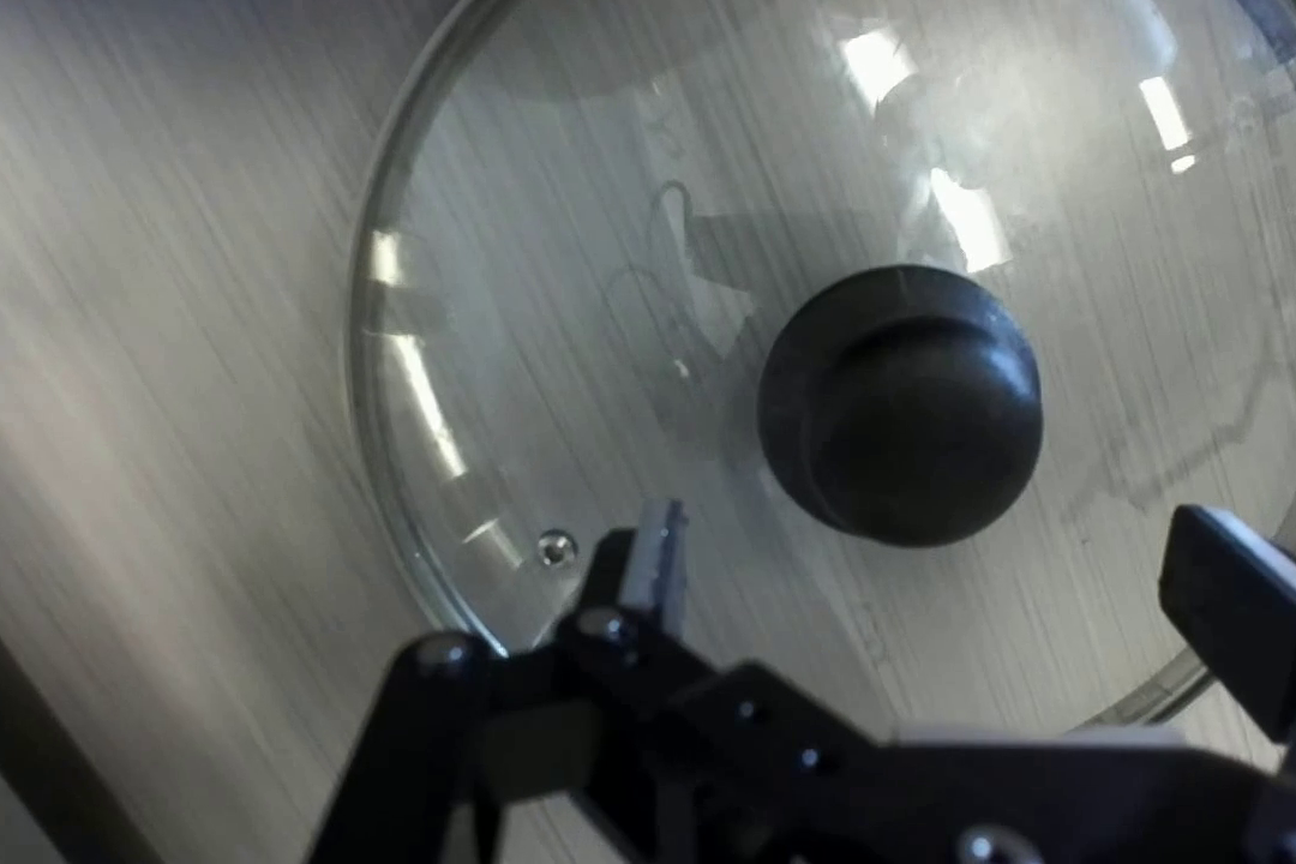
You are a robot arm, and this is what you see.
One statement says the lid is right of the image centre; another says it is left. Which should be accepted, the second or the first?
The first

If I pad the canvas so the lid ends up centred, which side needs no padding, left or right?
Left

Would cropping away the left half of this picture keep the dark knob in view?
Yes

